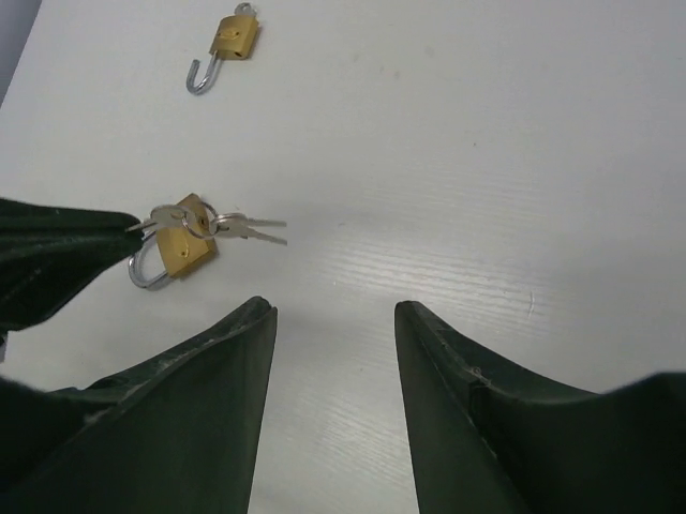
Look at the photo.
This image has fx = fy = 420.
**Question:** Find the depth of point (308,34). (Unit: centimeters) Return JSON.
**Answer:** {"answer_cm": 40}

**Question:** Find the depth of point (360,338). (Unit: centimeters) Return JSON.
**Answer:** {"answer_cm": 31}

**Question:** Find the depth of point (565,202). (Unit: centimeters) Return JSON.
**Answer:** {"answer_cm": 27}

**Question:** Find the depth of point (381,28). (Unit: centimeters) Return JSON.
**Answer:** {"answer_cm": 36}

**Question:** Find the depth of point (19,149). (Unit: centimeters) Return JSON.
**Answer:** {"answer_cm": 57}

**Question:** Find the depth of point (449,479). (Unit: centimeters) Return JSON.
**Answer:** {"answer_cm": 8}

